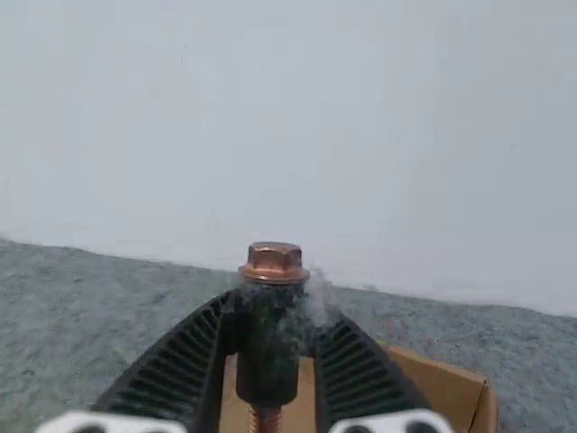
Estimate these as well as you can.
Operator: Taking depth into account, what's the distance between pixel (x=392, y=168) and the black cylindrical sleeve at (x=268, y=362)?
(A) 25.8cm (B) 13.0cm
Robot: A
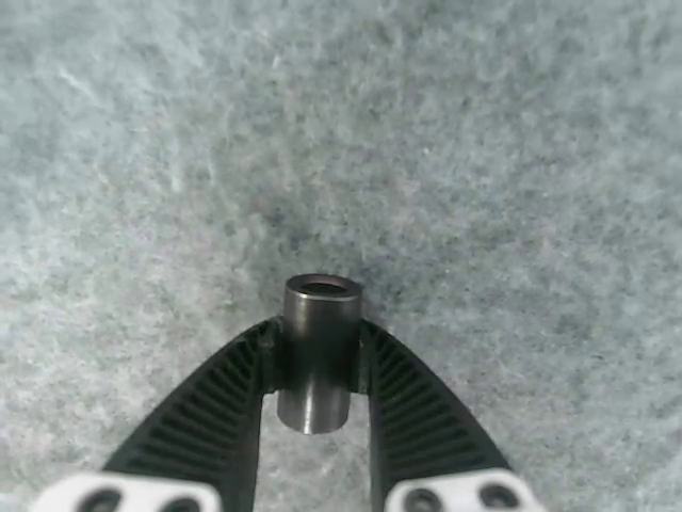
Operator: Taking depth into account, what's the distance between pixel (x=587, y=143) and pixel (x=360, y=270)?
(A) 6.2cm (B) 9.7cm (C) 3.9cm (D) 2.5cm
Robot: A
